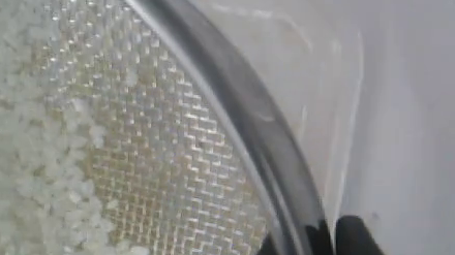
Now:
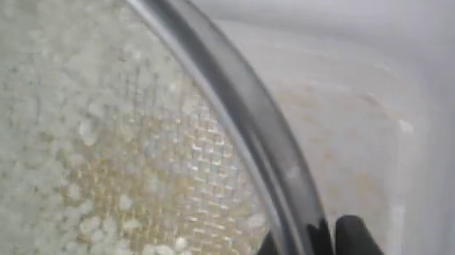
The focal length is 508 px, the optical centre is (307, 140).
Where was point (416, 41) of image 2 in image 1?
out of view
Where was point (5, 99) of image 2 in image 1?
out of view
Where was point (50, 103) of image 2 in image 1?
out of view
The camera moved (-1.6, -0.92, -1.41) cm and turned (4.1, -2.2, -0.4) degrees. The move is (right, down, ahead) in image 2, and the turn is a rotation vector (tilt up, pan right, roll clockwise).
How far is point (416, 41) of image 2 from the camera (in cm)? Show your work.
Match in image 1: out of view, so can't triangulate
Depth ≈ 18.4 cm
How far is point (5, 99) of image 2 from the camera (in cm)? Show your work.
Match in image 1: out of view, so can't triangulate
Depth ≈ 13.4 cm
